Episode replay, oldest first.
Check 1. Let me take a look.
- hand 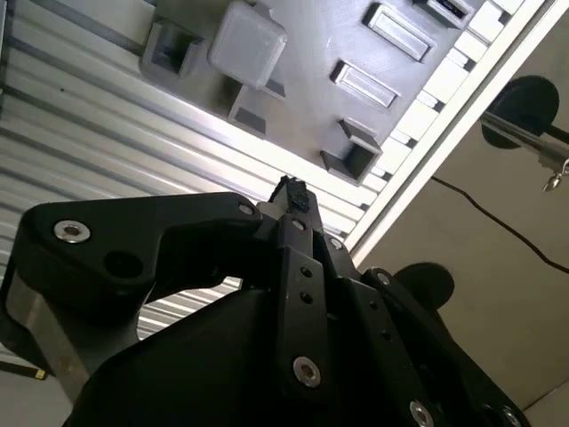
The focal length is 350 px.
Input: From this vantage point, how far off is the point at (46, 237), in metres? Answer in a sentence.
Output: The point at (46, 237) appears at a camera distance of 0.065 metres.
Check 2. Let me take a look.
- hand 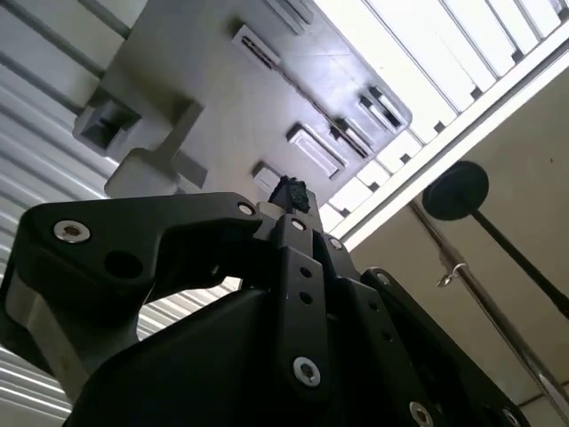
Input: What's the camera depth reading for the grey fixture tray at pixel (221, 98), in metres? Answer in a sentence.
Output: By my estimate, the grey fixture tray at pixel (221, 98) is 0.289 metres from the camera.
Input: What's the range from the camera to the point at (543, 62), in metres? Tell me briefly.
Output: The point at (543, 62) sits 0.298 metres from the camera.
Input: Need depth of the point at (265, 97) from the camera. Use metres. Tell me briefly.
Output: The depth of the point at (265, 97) is 0.290 metres.
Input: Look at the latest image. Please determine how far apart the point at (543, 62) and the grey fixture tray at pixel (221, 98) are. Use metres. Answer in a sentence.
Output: The straight-line distance between the point at (543, 62) and the grey fixture tray at pixel (221, 98) is 0.276 metres.
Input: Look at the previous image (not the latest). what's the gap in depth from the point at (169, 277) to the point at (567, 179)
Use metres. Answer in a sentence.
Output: Behind the point at (169, 277), at a greater camera distance, sits the point at (567, 179), by 1.191 metres.
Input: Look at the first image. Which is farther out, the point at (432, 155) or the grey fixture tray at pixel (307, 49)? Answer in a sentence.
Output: Comparing how far the point at (432, 155) and the grey fixture tray at pixel (307, 49) are from the camera, the farther is the point at (432, 155).
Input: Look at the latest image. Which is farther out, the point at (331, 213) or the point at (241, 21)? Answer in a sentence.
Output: Of the point at (331, 213) and the point at (241, 21), the camera is farther from the point at (331, 213).
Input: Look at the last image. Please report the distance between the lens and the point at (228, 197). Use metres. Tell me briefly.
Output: The point at (228, 197) is at a depth of 0.115 metres.
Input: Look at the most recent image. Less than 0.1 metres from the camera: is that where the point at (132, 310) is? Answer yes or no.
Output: Yes
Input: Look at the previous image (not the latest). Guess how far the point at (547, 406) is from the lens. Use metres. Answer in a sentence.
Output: In camera coordinates, the point at (547, 406) has a depth of 2.067 metres.
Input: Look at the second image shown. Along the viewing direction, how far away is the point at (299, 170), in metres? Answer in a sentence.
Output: The estimated depth of the point at (299, 170) from the camera is 0.325 metres.
